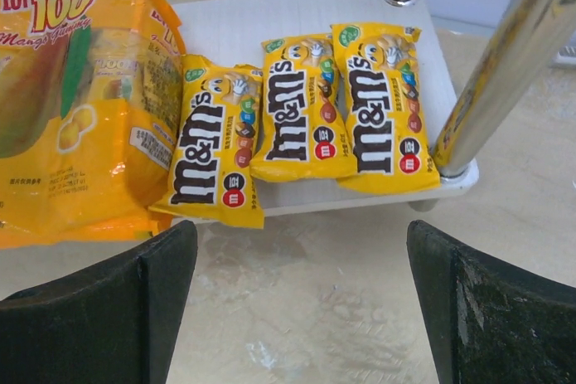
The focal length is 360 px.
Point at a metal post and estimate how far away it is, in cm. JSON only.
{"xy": [549, 10], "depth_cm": 11.9}
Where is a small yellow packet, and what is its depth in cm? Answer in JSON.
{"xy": [373, 46], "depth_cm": 24.3}
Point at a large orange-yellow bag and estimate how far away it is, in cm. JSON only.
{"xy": [65, 70], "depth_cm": 21.0}
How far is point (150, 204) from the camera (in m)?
0.202
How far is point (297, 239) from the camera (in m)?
0.290
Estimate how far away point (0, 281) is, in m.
0.290
